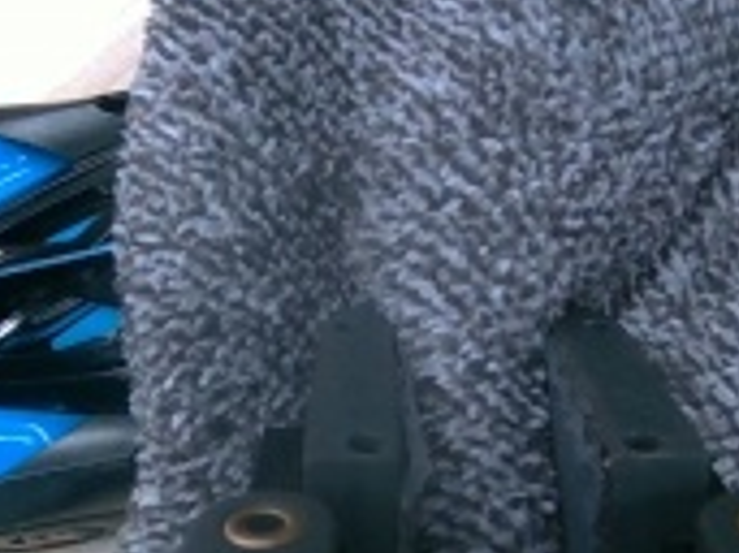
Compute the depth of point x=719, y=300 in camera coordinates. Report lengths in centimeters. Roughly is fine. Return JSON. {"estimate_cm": 10}
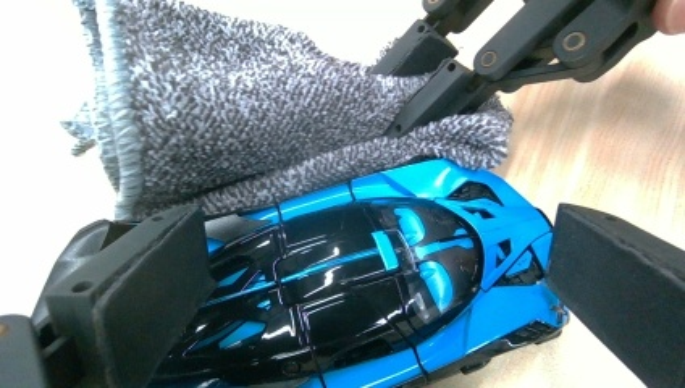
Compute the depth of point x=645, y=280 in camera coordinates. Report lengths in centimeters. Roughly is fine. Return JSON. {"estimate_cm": 6}
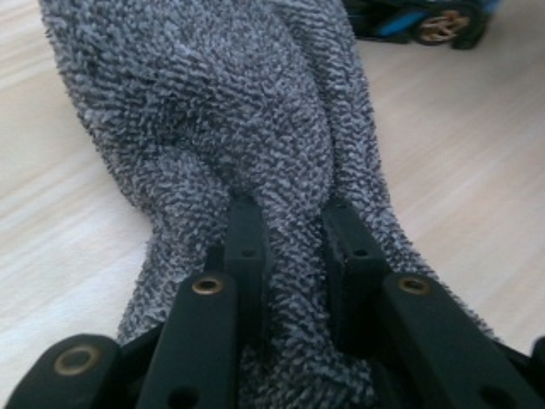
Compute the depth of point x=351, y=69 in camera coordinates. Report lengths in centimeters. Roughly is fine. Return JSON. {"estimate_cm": 11}
